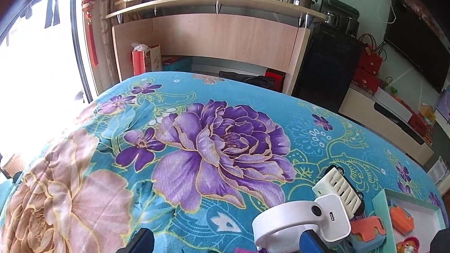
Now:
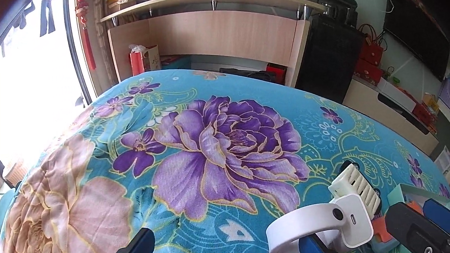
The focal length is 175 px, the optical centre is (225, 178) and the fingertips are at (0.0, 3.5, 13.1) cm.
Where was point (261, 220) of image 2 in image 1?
[248, 214]
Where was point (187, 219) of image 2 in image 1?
[182, 210]
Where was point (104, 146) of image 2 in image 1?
[108, 141]
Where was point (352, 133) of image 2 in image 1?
[341, 140]
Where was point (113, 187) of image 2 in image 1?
[115, 179]
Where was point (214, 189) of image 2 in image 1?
[207, 185]
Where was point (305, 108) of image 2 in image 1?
[297, 115]
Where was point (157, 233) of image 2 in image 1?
[154, 222]
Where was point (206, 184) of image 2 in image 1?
[201, 180]
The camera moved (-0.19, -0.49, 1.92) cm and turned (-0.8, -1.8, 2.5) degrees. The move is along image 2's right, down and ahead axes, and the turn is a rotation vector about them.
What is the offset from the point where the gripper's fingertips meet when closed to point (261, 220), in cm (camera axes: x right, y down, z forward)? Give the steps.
Same point in image 1: (248, 214)
Lens distortion: small
Corrected for the turn = (248, 214) rotated by (0.8, 1.8, -2.5) degrees = (255, 210)
Shift in y = 210 − 220 = -10 px
Pixels from centre = 210 − 178 = 32 px
Depth = (focal length × move down − pixels from centre × move ahead) / shift = (175 × (-0.49) − 32 × 1.92) / (-10) = (-85.75 − 61.44) / (-10) = -147.19 / (-10) = 14.7 cm
Right of the camera ≈ 3.1 cm
Down from the camera ≈ 3.7 cm
From the fingertips = (right, down, depth) − fingertips = (3.1, 3.7, 14.7) − (0.0, 3.5, 13.1) = (3.1, 0.2, 1.6) cm
Between the fingers? no
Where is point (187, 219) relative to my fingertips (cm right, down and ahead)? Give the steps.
Same point in image 1: (182, 210)
Lens distortion: small
Corrected for the turn = (182, 210) rotated by (0.8, 1.8, -2.5) degrees = (189, 209)
Shift in y = 209 − 219 = -10 px
Pixels from centre = 209 − 178 = 31 px
Depth = (focal length × move down − pixels from centre × move ahead) / shift = (175 × (-0.49) − 31 × 1.92) / (-10) = (-85.75 − 59.52) / (-10) = -145.27 / (-10) = 14.5 cm
Right of the camera ≈ -3.3 cm
Down from the camera ≈ 3.5 cm
From the fingertips = (right, down, depth) − fingertips = (-3.3, 3.5, 14.5) − (0.0, 3.5, 13.1) = (-3.3, 0.0, 1.4) cm
Between the fingers? maybe
